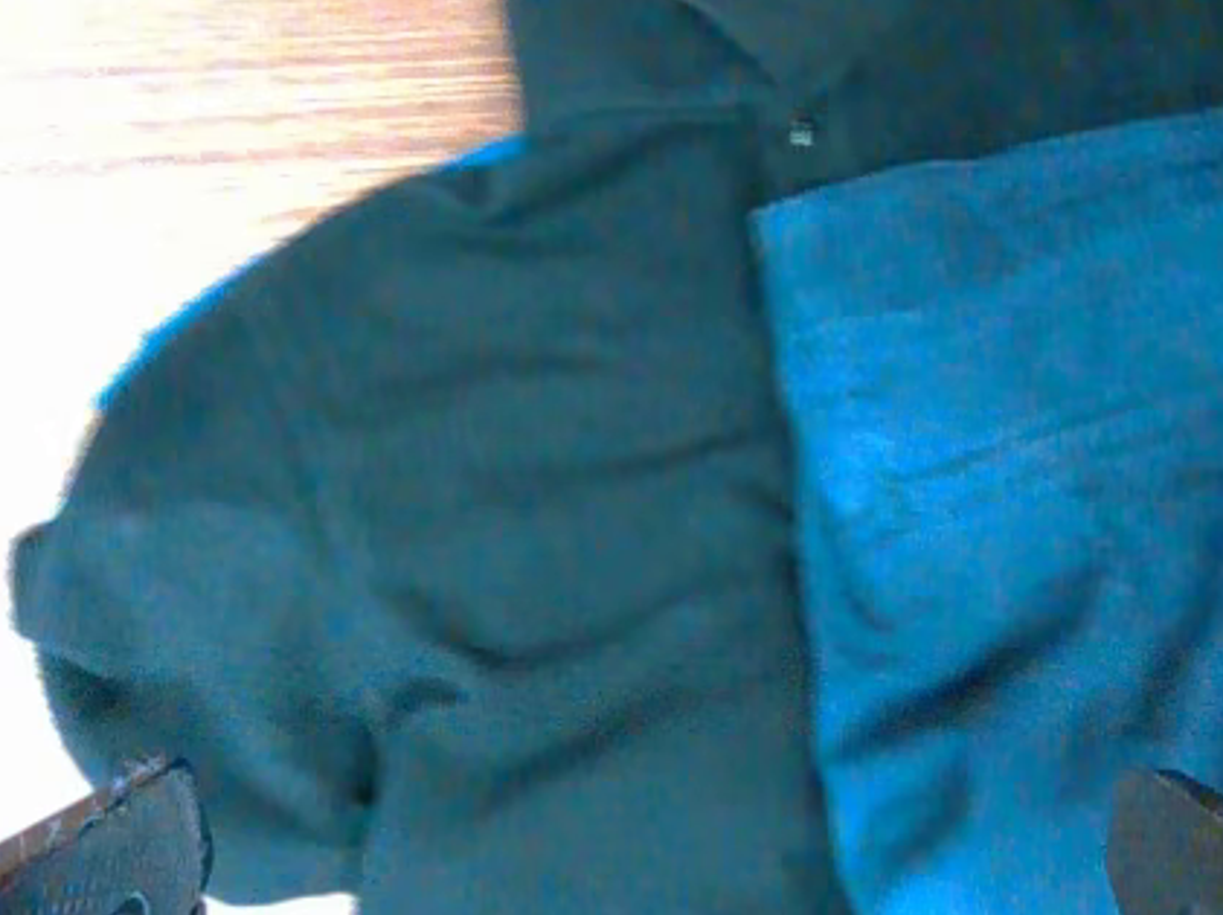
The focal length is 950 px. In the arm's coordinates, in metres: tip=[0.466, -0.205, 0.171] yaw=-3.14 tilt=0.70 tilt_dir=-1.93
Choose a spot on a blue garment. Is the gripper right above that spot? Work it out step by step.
Blue garment: pixel (1148, 544)
Going straight down, the gripper lands at: (506, 725)
Offset right in the picture ≈ 0.187 m
Offset up in the picture ≈ 0.052 m
Picture right, in the arm's axes = (cos(yaw), sin(yaw)) = (cos(-3.14), sin(-3.14)) = (-1.000, -0.002)
Picture up, in the arm's axes = (-sin(yaw), cos(yaw)) = (0.002, -1.000)
Move = offset right · picture right + offset up · picture up = 0.187 · (-1.000, -0.002) + 0.052 · (0.002, -1.000) = (-0.187, -0.052) m
Goal = tip + move = (0.466, -0.205) + (-0.187, -0.052) = (0.279, -0.257) m
Distance to move = √((-0.187)² + (-0.052)²) = 0.194 m
Lined up (within 0.02 m)? 0.194 ≥ 0.02, so no
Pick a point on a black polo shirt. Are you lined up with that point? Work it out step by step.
Black polo shirt: pixel (402, 582)
Going straight down, the gripper lands at: (506, 725)
Offset right in the picture ≈ -0.028 m
Offset up in the picture ≈ 0.035 m
Picture right, in the arm's axes = (cos(yaw), sin(yaw)) = (cos(-3.14), sin(-3.14)) = (-1.000, -0.002)
Picture up, in the arm's axes = (-sin(yaw), cos(yaw)) = (0.002, -1.000)
Move = offset right · picture right + offset up · picture up = -0.028 · (-1.000, -0.002) + 0.035 · (0.002, -1.000) = (0.028, -0.035) m
Goal = tip + move = (0.466, -0.205) + (0.028, -0.035) = (0.494, -0.240) m
Distance to move = √(0.028² + (-0.035)²) = 0.045 m
Lined up (within 0.02 m)? 0.045 ≥ 0.02, so no
